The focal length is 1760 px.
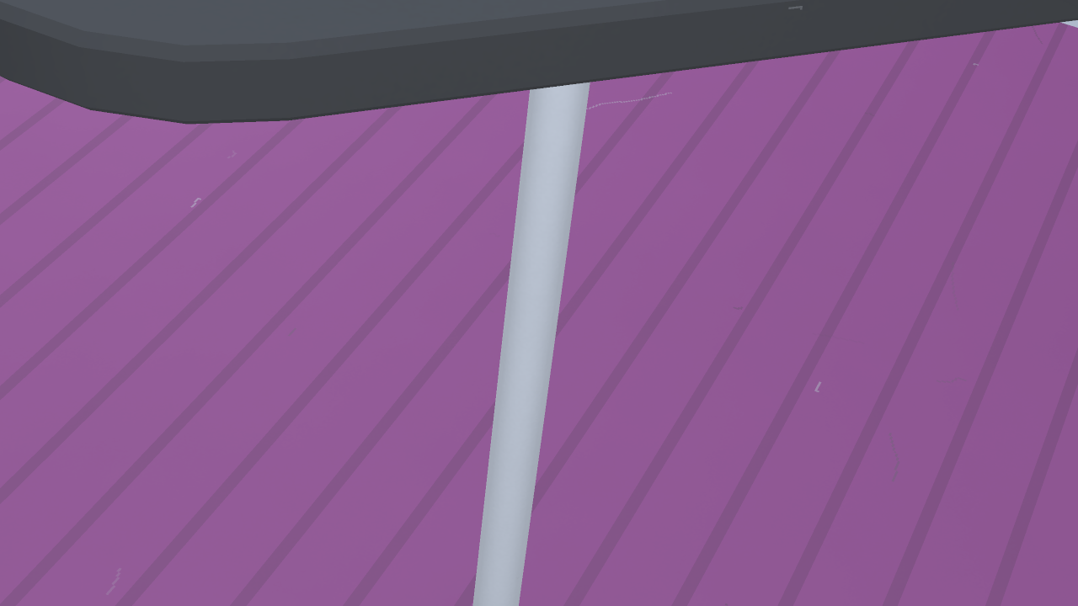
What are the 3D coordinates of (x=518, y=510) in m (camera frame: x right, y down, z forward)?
(-0.004, 0.040, 0.342)

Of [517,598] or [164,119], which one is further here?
[517,598]

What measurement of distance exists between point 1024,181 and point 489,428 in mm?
251

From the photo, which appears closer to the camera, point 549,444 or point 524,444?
point 524,444

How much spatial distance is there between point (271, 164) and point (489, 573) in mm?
305

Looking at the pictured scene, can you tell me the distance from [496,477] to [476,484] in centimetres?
18.2

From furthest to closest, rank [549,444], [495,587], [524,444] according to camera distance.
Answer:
[549,444] → [495,587] → [524,444]

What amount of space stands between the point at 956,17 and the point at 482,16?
50 millimetres

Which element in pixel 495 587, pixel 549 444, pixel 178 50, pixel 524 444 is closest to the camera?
pixel 178 50

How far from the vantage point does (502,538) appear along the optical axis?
1.138 ft

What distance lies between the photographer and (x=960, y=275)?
61.7 cm

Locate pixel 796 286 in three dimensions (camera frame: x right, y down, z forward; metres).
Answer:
(0.088, -0.006, 0.604)

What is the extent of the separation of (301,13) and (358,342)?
1.350 feet

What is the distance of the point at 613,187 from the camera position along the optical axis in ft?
2.091

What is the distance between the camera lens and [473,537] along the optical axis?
50.2 centimetres

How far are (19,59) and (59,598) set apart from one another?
0.346 m

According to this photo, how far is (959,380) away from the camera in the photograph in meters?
0.575

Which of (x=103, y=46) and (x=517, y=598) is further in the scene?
(x=517, y=598)

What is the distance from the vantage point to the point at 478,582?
359 mm

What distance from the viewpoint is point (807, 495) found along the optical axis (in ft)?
1.732

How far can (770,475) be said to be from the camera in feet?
1.749

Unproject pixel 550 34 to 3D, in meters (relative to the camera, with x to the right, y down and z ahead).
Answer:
(0.001, -0.024, 0.157)

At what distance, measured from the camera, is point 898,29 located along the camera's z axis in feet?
0.563
